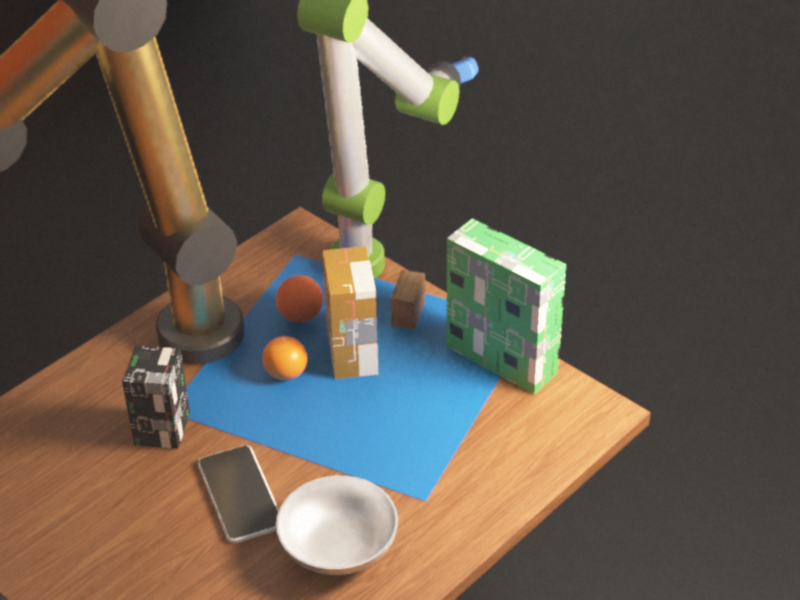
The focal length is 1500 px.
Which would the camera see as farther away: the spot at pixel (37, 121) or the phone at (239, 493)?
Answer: The spot at pixel (37, 121)
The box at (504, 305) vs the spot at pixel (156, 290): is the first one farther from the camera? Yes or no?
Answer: No
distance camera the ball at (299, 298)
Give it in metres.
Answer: Roughly 2.24m
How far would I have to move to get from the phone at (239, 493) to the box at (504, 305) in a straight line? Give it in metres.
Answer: Roughly 0.45m
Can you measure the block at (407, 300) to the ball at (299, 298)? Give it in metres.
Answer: Roughly 0.16m
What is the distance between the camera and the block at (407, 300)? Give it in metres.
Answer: Roughly 2.24m
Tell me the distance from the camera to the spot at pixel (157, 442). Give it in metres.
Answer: Roughly 2.09m
